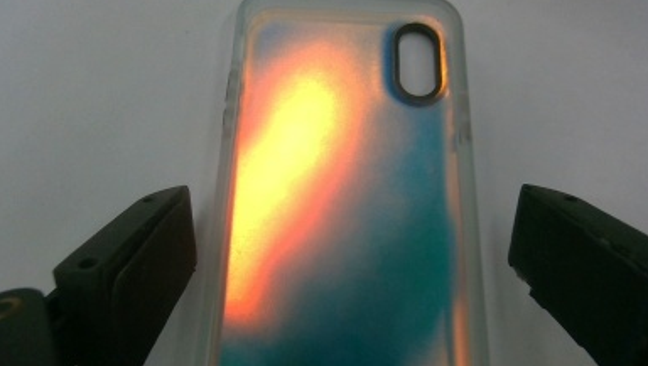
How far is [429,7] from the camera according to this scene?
0.446ft

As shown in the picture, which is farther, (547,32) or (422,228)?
(547,32)

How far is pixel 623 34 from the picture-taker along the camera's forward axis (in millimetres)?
140

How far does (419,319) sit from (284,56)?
9.4 centimetres

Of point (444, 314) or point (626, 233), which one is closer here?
point (626, 233)

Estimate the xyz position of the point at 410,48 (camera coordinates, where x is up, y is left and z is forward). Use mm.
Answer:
(48, -31, 131)

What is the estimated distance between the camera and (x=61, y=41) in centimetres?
12.0

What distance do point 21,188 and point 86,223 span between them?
0.023 meters

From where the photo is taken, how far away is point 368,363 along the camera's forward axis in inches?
3.99

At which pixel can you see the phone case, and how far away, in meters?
[345, 196], 0.113 meters

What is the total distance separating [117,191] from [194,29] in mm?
61

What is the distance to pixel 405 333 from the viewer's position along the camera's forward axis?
0.104 meters

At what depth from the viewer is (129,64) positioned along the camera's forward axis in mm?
120

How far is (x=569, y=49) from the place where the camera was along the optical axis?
0.445ft

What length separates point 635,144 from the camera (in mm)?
127

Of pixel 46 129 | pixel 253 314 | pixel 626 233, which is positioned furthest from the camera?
pixel 46 129

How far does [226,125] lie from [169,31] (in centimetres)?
4.2

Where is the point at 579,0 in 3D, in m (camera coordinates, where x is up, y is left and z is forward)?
(0.071, -0.099, 0.142)
